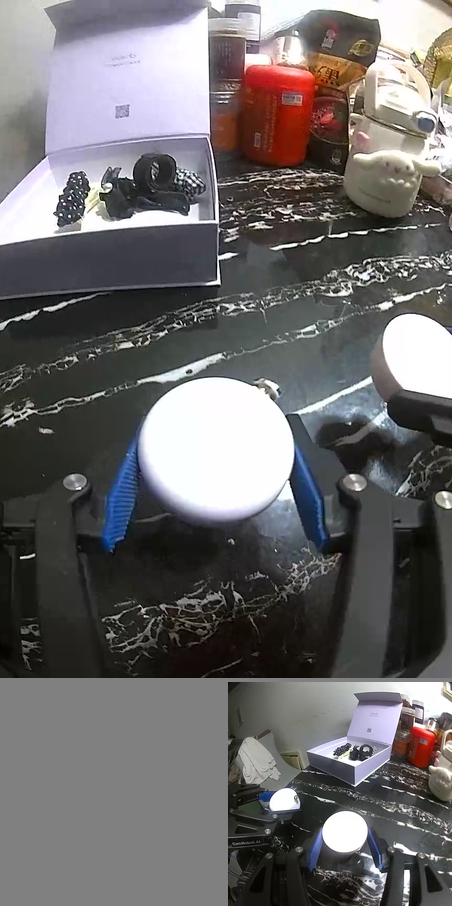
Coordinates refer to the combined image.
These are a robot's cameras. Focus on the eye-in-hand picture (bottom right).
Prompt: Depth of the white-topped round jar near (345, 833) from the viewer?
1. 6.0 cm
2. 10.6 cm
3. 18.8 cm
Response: 2

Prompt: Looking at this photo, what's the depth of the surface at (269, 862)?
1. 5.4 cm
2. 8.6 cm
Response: 1

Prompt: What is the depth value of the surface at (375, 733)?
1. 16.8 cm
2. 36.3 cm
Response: 2

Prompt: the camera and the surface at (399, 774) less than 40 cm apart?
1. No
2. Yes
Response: 2

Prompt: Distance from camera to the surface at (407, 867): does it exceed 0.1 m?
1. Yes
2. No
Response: 2

